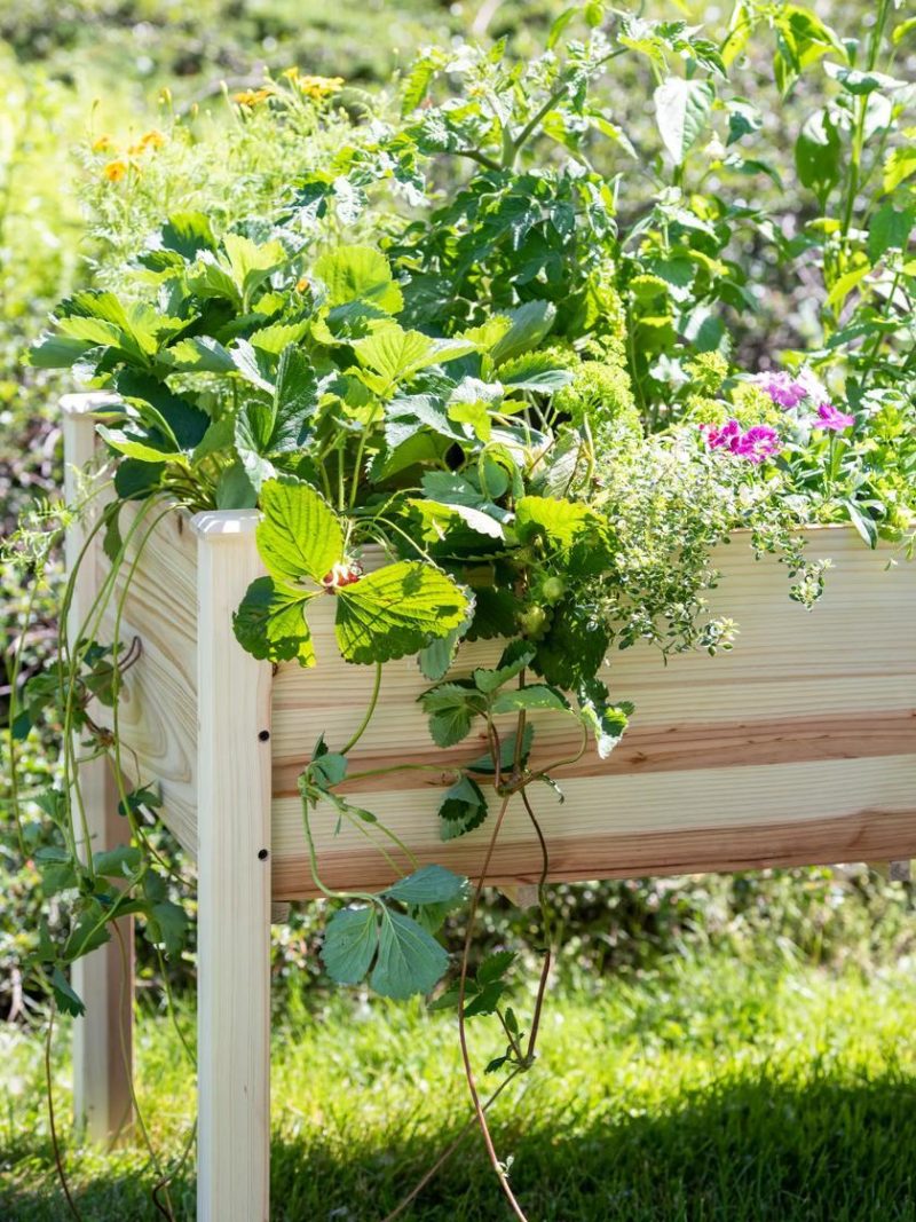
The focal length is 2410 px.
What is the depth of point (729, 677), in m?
1.834
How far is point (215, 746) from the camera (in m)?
1.705
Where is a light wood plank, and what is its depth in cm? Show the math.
Location: (104, 828)
Endpoints: (79, 395), (110, 1141)
Apparent size = √((110 - 79)² + (1141 - 395)²) = 747 px
Physical size ≈ 72.3 cm
Distance = focal length · physical size / apparent size = 2410 · 72.3 / 747 = 233.3 cm
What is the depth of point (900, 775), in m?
1.909
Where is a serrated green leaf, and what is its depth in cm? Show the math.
Location: (397, 612)
Endpoints: (337, 632), (462, 590)
Apparent size = √((462 - 337)² + (632 - 590)²) = 132 px
Physical size ≈ 8.9 cm
Distance = focal length · physical size / apparent size = 2410 · 8.9 / 132 = 162.5 cm
